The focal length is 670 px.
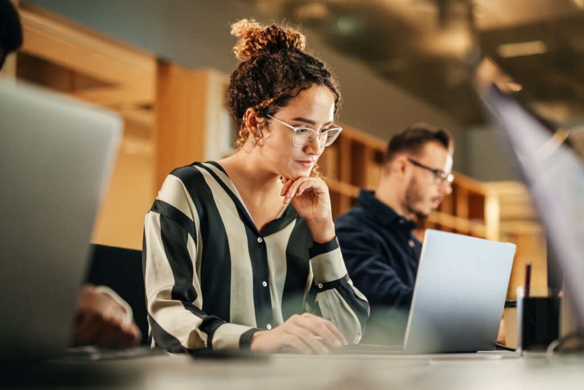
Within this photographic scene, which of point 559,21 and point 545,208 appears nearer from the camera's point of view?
point 545,208

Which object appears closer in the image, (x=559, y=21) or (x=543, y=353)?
(x=543, y=353)

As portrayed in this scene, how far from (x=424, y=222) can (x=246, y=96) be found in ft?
16.5

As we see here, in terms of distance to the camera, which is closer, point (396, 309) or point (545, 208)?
point (545, 208)

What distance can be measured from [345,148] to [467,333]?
4154 mm

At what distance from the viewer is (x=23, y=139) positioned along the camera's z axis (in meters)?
0.57

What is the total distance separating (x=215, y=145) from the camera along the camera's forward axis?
4.20 meters

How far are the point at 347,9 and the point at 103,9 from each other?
7.25 ft

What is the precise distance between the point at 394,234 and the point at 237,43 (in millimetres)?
1159

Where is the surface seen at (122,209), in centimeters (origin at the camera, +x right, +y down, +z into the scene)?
(-176, 15, 700)

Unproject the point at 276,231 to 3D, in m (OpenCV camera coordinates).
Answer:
(-0.04, 0.09, 1.58)

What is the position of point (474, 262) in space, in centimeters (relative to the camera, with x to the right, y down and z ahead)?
(36, 13, 134)

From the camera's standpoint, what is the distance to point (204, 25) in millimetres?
4484

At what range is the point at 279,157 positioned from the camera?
157 centimetres

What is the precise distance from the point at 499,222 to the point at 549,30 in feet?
10.6

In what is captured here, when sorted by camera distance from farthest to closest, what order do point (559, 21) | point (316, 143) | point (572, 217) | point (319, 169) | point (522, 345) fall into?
1. point (559, 21)
2. point (319, 169)
3. point (316, 143)
4. point (522, 345)
5. point (572, 217)

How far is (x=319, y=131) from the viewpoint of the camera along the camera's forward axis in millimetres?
1586

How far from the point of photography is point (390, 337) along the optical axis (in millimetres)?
2074

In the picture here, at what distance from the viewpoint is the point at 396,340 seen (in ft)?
6.84

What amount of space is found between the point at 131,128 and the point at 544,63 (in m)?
4.02

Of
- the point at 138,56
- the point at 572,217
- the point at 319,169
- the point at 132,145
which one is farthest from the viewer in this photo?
the point at 132,145

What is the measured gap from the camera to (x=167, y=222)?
1.38 m

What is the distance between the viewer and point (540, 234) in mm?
1194
